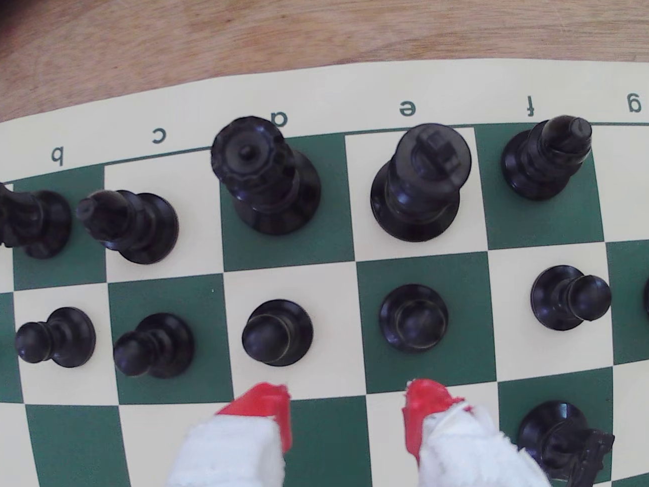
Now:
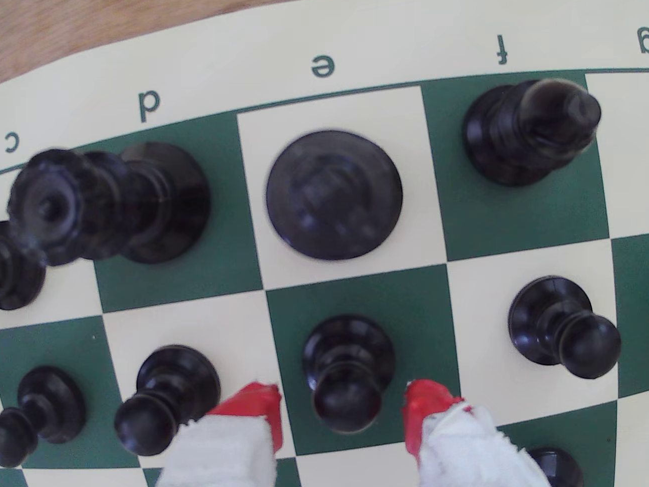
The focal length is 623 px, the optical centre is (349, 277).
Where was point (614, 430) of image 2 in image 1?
[611, 391]
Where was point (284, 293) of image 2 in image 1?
[370, 265]
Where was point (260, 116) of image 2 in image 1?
[361, 139]
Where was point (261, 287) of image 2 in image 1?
[353, 259]
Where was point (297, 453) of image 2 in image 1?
[367, 391]
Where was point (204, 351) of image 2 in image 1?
[303, 306]
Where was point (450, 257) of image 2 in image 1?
[490, 247]
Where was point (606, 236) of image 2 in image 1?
[602, 240]
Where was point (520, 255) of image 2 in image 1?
[540, 249]
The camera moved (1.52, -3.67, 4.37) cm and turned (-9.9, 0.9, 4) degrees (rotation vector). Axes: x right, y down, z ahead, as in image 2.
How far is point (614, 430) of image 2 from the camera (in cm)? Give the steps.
Same point in image 1: (611, 391)
Lens distortion: too large to triangulate
Depth ≈ 13.1 cm
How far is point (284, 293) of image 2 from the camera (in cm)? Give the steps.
Same point in image 1: (370, 265)
Lens distortion: small
With the camera's turn undone = (370, 265) rotated by (9.9, -0.9, -4) degrees = (356, 155)
Disparity in y = 155 − 293 = -138 px
Pixels from centre = 155 − 277 = -122 px
Depth = (focal length × move down − pixels from centre × move ahead) ÷ disparity = (623 × (-3.67) − (-122) × 4.37) ÷ (-138) = (-2286.41 − (-533.14)) ÷ (-138) = -1753.27 ÷ (-138) = 12.7 cm
